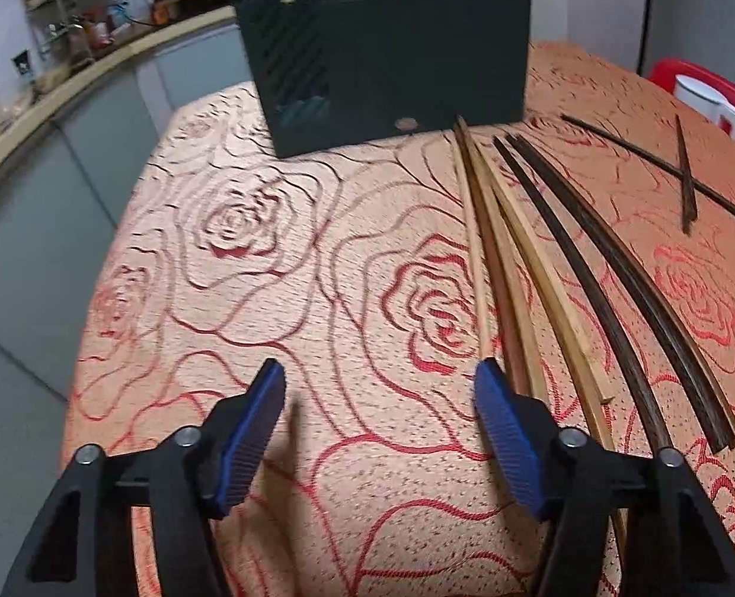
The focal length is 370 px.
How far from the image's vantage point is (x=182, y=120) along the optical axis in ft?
1.239

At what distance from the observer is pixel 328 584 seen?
0.095 metres

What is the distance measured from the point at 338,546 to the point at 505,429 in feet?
0.227

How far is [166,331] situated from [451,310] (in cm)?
14.3

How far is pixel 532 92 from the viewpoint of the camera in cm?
30.4

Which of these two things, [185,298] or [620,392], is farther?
[185,298]

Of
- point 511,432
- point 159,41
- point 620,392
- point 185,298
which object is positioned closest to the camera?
point 511,432

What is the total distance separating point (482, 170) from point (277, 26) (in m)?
0.164

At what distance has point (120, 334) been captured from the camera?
173mm

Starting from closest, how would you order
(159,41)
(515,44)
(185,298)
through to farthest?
1. (185,298)
2. (515,44)
3. (159,41)

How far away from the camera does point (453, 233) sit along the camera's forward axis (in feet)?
0.615

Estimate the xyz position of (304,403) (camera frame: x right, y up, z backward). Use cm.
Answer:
(-2.5, -4.1, -13.9)

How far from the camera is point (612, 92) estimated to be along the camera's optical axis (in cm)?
30.4

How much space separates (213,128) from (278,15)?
7.63 inches

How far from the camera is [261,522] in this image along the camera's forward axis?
0.362 ft

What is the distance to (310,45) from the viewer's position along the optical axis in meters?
0.195

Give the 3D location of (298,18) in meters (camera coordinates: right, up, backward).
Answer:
(-0.045, 0.175, -0.178)

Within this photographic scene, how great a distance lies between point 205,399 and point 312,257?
3.55 inches

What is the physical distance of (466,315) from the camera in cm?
15.5

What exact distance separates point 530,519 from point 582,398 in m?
0.051

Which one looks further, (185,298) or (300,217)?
(300,217)

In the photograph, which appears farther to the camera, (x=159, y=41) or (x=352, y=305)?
(x=159, y=41)

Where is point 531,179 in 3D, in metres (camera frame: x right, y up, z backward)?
(0.106, 0.076, -0.211)
